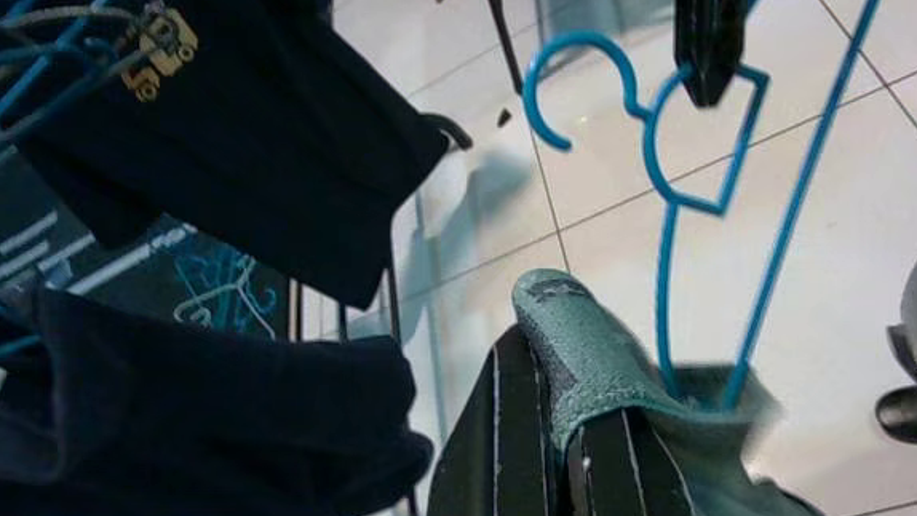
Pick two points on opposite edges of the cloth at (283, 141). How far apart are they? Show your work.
Real size ≈ 47.4 cm
Opposite edges: (90, 31), (398, 207)
Size in the image = √((398 - 90)² + (207 - 31)²) = 355 px
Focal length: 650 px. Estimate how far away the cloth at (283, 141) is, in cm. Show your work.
Depth = focal length · real size / size in the image = 650 · 47.4 / 355 = 86.8 cm
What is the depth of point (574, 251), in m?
1.161
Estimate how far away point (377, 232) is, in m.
1.005
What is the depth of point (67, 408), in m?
0.396
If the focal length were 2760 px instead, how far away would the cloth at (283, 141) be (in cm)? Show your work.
Depth = focal length · real size / size in the image = 2760 · 47.4 / 355 = 368.5 cm
